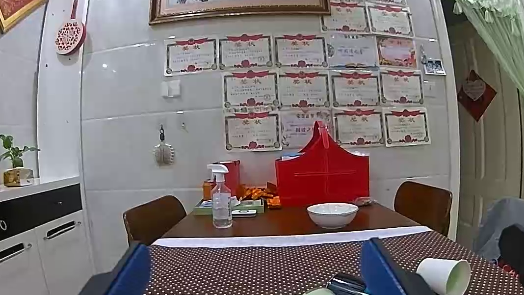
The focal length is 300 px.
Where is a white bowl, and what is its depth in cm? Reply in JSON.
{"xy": [332, 215], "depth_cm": 91.0}
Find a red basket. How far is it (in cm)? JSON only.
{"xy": [323, 178], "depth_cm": 129.2}
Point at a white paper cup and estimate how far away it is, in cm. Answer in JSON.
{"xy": [445, 277], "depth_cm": 39.6}
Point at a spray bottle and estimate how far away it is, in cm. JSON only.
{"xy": [221, 196], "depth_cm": 103.3}
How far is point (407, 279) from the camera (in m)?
0.085
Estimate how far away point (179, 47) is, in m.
1.491
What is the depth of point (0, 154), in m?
1.178
